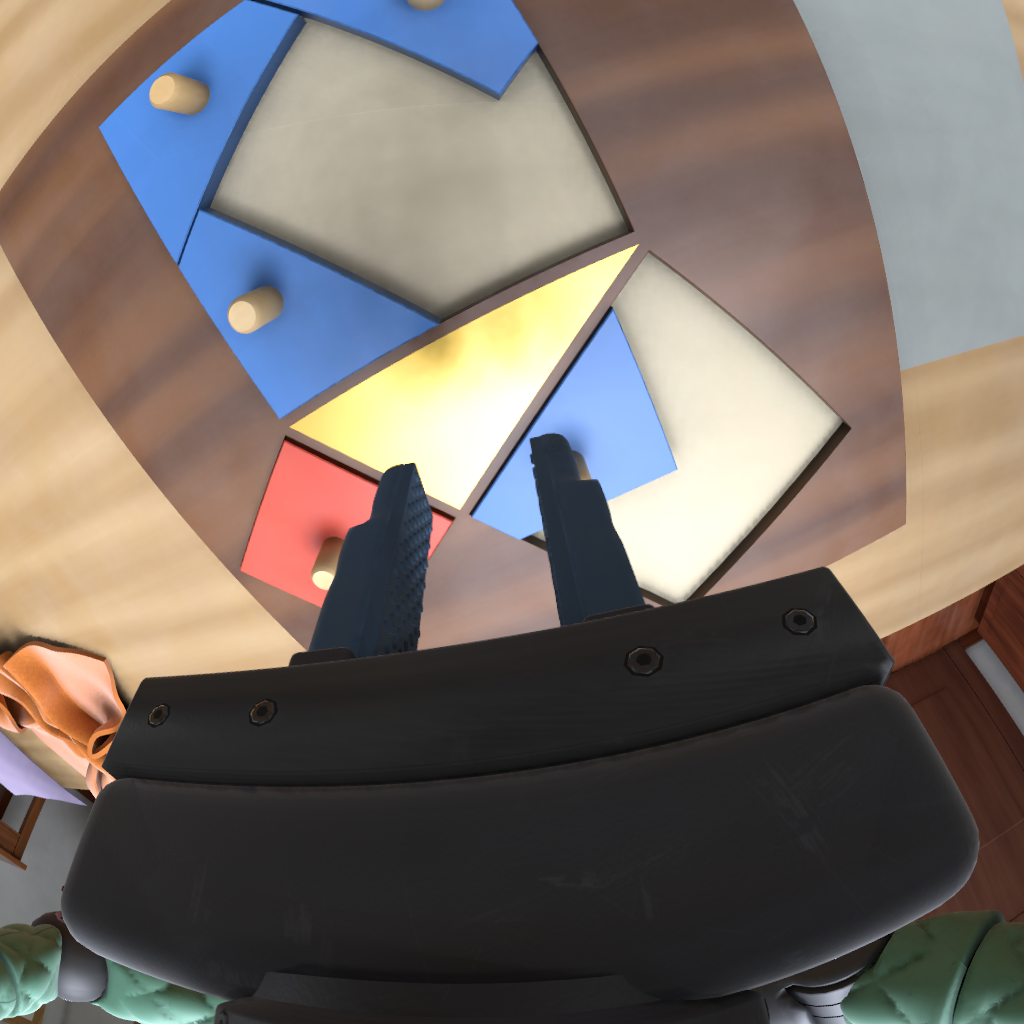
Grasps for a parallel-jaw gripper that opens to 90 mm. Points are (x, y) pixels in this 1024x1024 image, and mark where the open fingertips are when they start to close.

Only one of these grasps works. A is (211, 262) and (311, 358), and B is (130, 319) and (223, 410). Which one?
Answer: A

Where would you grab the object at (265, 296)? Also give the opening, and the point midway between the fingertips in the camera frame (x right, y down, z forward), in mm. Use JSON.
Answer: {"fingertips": [[245, 261], [284, 347]], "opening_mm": 35, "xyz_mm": [-87, -73, 160]}

